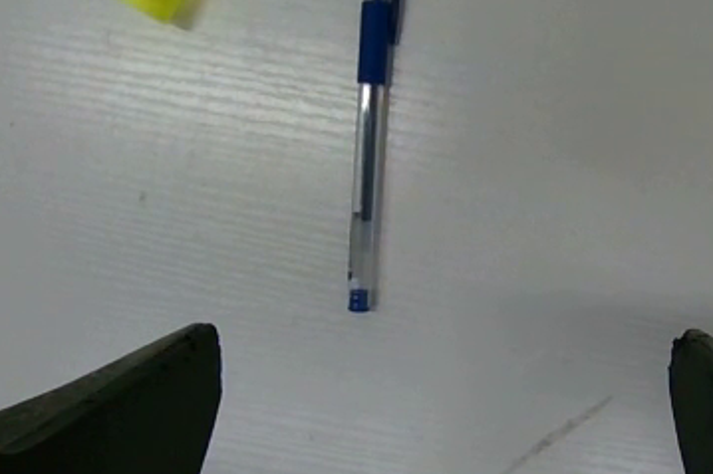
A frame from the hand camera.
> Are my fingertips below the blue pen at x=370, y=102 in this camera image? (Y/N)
Y
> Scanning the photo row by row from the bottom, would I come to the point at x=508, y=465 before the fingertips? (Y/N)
Y
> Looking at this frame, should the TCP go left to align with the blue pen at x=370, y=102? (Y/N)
Y
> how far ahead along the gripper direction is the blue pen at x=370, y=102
14.1 cm
